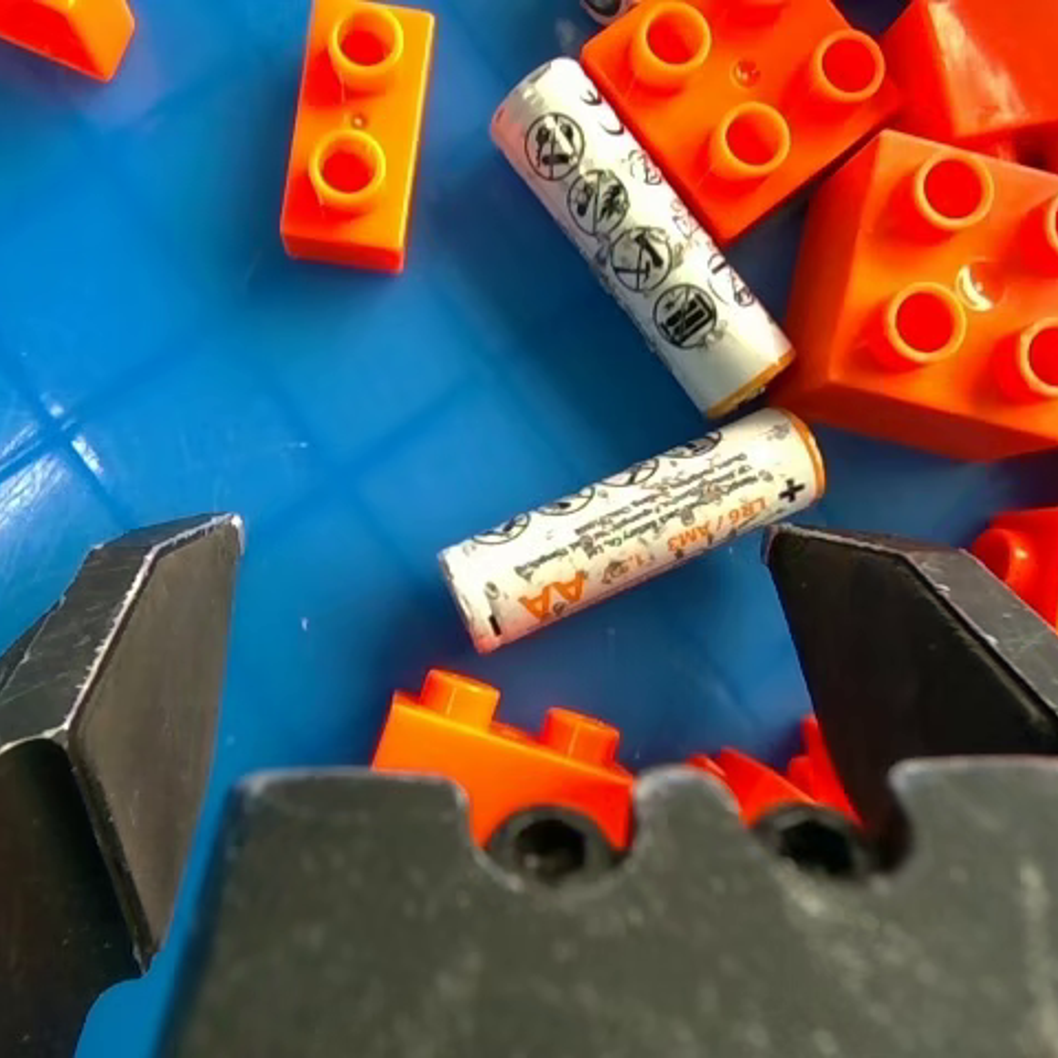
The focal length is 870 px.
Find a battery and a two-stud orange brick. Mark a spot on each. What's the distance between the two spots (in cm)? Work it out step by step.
Battery: at (560, 556), depth ≈ 10.7 cm
Two-stud orange brick: at (351, 175), depth ≈ 11.5 cm
Gap in the image plane ≈ 5.7 cm
Depth gap = 11.5 − 10.7 = 0.8 cm
Straight-line distance = √(gap in the image plane² + depth gap²) = √(5.7² + 0.8²) = 5.8 cm
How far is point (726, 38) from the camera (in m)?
0.113
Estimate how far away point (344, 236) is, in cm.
11.4
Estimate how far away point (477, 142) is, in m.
0.126
